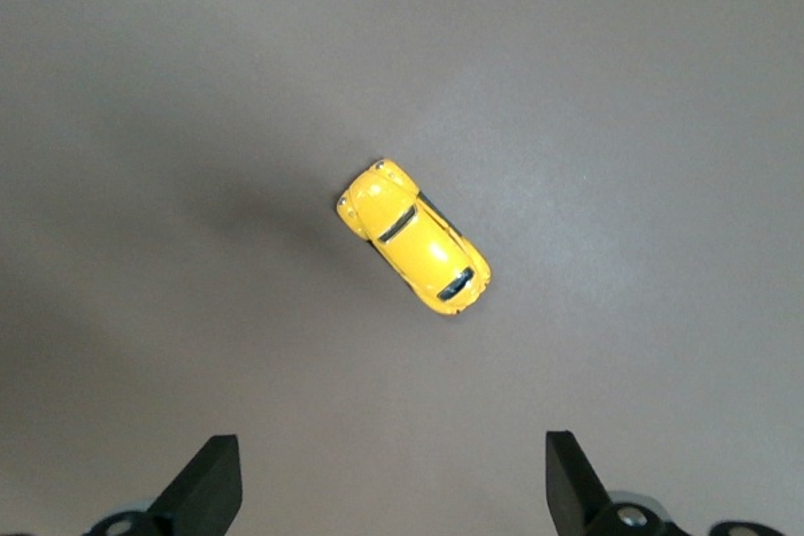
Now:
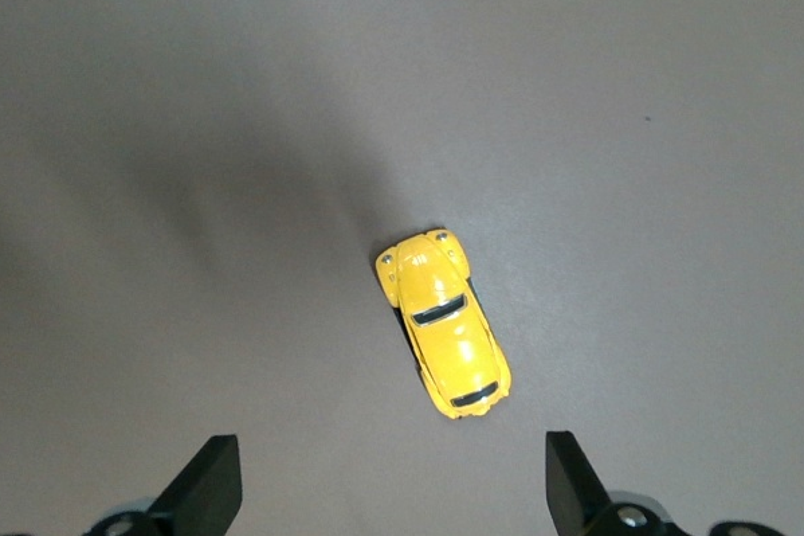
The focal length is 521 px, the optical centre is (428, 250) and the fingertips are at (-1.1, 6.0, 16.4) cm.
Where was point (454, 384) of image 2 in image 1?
[439, 283]
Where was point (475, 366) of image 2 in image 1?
[450, 261]
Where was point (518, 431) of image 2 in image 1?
[516, 308]
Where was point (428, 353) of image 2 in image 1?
[402, 263]
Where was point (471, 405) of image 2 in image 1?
[459, 293]
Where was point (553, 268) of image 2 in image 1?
[491, 156]
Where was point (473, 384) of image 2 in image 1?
[453, 276]
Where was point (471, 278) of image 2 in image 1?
[422, 192]
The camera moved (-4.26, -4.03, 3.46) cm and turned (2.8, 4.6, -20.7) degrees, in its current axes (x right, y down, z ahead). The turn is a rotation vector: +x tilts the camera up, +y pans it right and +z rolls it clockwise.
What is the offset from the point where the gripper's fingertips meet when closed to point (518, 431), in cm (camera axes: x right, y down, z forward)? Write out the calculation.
Same point in image 1: (516, 308)
Lens distortion: small
Corrected for the turn = (516, 308) rotated by (-2.8, -4.6, 20.7) degrees = (444, 353)
Shift in y = 353 - 431 = -78 px
Pixels from centre = 353 - 250 = 103 px
Depth = (focal length * move down - pixels from centre * move ahead) / shift = (521 * (-4.03) - 103 * 3.46) / (-78) = (-2099.63 - 356.38) / (-78) = -2456.01 / (-78) = 31.5 cm
Right of the camera = (x - centre x) * depth / focal length = (518 - 428) * 31.5 / 521 = 5.4 cm
Down from the camera = (y - centre y) * depth / focal length = (431 - 250) * 31.5 / 521 = 10.9 cm
Offset = (right, down, depth) - fingertips = (5.4, 10.9, 31.5) - (-1.1, 6.0, 16.4) = (6.5, 4.9, 15.1) cm
Would the fingertips close on that exact spot? no
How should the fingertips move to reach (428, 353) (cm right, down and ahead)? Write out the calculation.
Same point in image 1: (402, 263)
Lens distortion: small
Corrected for the turn = (402, 263) rotated by (-2.8, -4.6, 20.7) degrees = (353, 271)
Shift in y = 271 - 353 = -82 px
Pixels from centre = 271 - 250 = 21 px
Depth = (focal length * move down - pixels from centre * move ahead) / shift = (521 * (-4.03) - 21 * 3.46) / (-82) = (-2099.63 - 72.66) / (-82) = -2172.29 / (-82) = 26.5 cm
Right of the camera = (x - centre x) * depth / focal length = (428 - 428) * 26.5 / 521 = 0.0 cm
Down from the camera = (y - centre y) * depth / focal length = (353 - 250) * 26.5 / 521 = 5.2 cm
Offset = (right, down, depth) - fingertips = (0.0, 5.2, 26.5) - (-1.1, 6.0, 16.4) = (1.1, -0.8, 10.1) cm
Would the fingertips close on that exact spot? no
